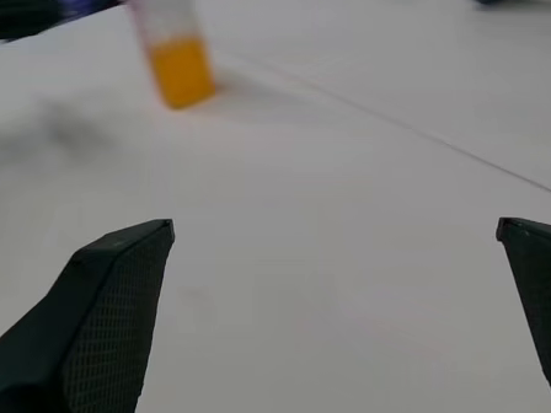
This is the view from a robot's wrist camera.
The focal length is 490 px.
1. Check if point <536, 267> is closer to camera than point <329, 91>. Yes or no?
Yes.
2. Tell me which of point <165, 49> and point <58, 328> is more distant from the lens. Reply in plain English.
That would be point <165, 49>.
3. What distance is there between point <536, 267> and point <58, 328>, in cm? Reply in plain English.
They're about 8.0 centimeters apart.
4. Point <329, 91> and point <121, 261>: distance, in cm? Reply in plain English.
My estimate is 42.6 centimeters.
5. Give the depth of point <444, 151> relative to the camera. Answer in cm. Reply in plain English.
Roughly 37.2 centimeters from the viewpoint.
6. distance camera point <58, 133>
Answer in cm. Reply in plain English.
48.7 centimeters or so.
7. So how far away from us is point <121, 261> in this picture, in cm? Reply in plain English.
7.5 centimeters or so.
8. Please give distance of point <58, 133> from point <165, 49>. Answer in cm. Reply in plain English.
14.1 centimeters
